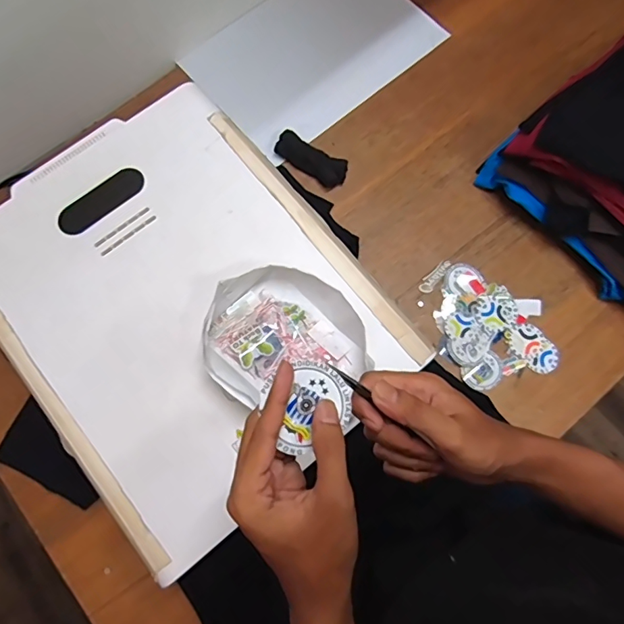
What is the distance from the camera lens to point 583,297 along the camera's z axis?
75.6cm

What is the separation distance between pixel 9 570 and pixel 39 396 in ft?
4.184

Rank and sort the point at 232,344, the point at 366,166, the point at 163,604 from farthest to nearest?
the point at 366,166 → the point at 163,604 → the point at 232,344

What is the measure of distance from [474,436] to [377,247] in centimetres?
48.1

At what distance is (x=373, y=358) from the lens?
0.564 metres

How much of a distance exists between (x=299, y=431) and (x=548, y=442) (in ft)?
0.631

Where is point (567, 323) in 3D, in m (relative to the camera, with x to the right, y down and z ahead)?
(0.394, 0.018, 0.744)

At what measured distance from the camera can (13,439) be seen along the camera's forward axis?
715mm

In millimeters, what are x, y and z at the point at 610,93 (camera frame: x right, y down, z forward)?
(464, -339, 749)

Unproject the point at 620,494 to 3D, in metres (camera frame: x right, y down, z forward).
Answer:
(0.232, 0.138, 0.364)

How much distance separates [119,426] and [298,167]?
49.5 cm

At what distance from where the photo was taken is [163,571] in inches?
20.33

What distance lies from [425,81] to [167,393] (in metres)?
0.700

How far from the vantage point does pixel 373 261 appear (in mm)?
767

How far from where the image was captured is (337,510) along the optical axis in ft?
0.988

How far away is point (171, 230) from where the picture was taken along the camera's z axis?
0.613m

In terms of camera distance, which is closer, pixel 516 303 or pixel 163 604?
pixel 163 604

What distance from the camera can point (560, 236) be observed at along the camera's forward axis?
74.7cm

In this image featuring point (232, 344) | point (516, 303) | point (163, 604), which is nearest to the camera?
point (232, 344)

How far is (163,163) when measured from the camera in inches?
24.95

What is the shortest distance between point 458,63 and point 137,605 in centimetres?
100.3

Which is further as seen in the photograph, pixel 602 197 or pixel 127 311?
pixel 602 197

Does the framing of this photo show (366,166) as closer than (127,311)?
No
